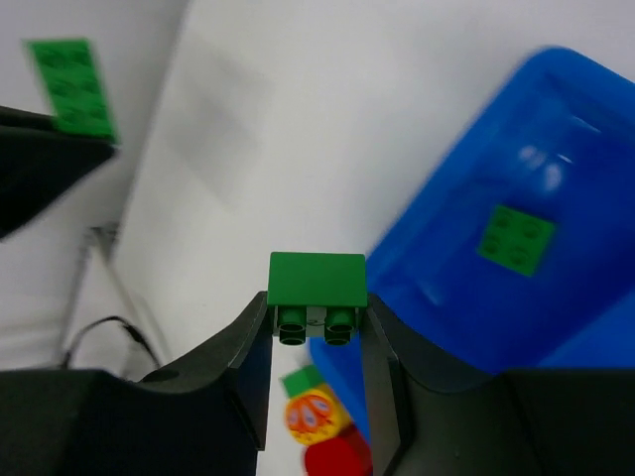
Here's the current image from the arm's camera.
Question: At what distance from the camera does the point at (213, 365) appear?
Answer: ~7.9 cm.

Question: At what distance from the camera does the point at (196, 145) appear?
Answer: ~45.6 cm.

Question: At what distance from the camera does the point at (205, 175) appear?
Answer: ~44.7 cm.

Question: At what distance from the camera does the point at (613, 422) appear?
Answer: ~3.1 cm.

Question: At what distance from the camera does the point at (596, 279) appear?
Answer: ~21.1 cm.

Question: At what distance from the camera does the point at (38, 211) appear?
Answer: ~24.0 cm.

